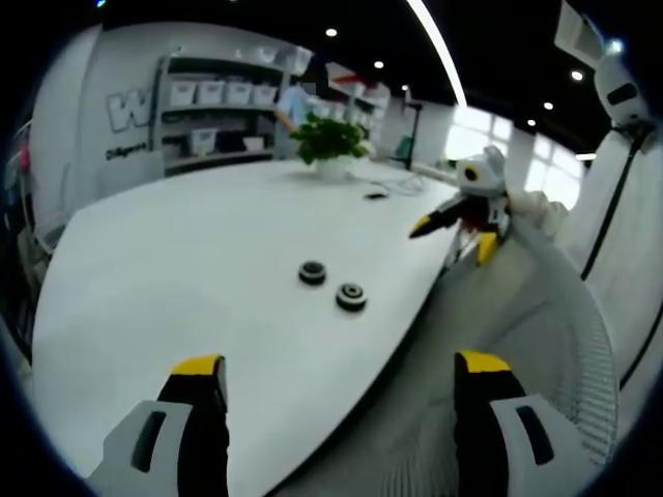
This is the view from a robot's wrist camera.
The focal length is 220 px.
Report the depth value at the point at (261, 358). Approx. 209 millimetres
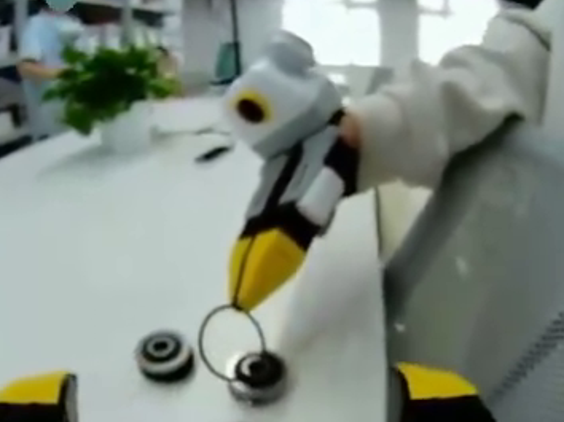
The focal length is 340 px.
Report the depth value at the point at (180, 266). Approx. 352 millimetres
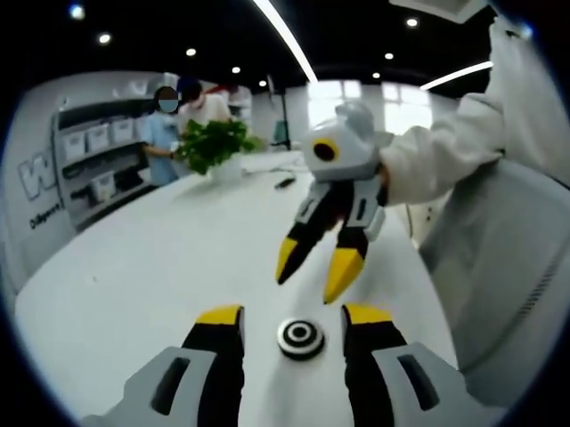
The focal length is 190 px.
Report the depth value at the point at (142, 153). Approx. 1934 millimetres
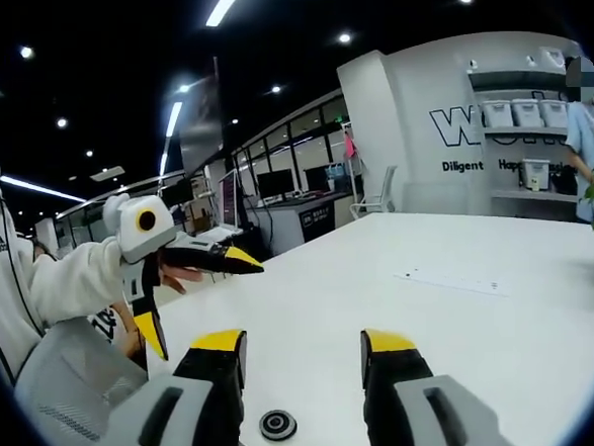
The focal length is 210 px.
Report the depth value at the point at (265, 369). Approx. 277 millimetres
